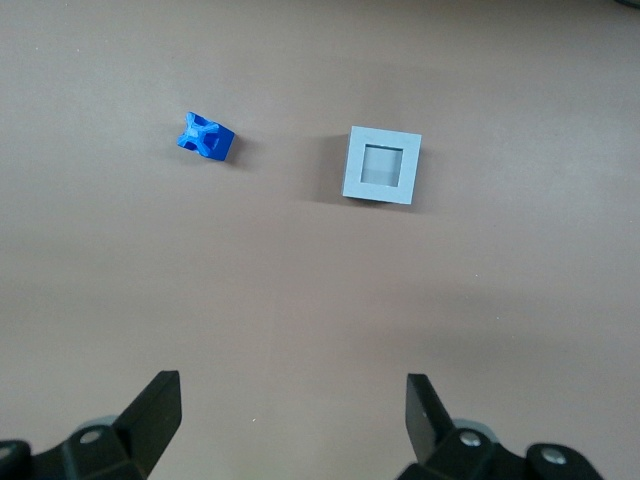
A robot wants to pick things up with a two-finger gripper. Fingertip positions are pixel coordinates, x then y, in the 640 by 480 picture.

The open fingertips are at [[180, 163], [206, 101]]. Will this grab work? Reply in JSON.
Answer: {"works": true}

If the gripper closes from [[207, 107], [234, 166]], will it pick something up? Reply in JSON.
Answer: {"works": false, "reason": "slips"}

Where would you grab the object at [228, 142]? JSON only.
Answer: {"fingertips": [[192, 105], [218, 165]]}

